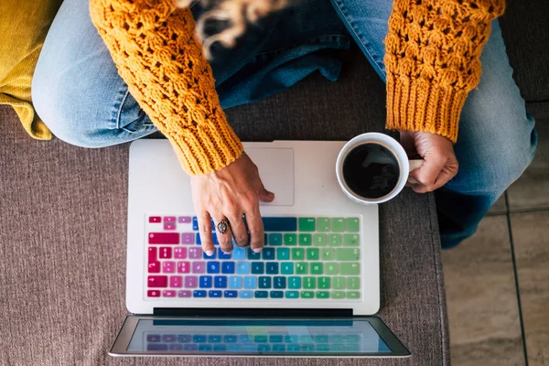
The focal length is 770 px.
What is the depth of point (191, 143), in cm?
90.4
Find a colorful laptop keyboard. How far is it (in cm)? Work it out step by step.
Pixel: (250, 271)
Opposite edges: (147, 262), (360, 260)
Apparent span = √((360 − 147)² + (262 − 260)²) = 213 px
Real span ≈ 27.2 cm
Distance = focal length × real span ÷ apparent span = 770 × 27.2 ÷ 213 = 98.3 cm
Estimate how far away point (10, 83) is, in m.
1.02
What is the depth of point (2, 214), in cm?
101.6
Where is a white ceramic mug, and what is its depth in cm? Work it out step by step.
Pixel: (391, 148)
Opposite edges: (336, 171), (422, 160)
Apparent span = √((422 − 336)² + (171 − 160)²) = 87 px
Real span ≈ 10.6 cm
Distance = focal length × real span ÷ apparent span = 770 × 10.6 ÷ 87 = 93.8 cm
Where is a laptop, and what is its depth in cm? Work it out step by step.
Pixel: (243, 282)
Opposite edges: (128, 252), (378, 276)
Apparent span = √((378 − 128)² + (276 − 252)²) = 251 px
Real span ≈ 32.1 cm
Distance = focal length × real span ÷ apparent span = 770 × 32.1 ÷ 251 = 98.5 cm
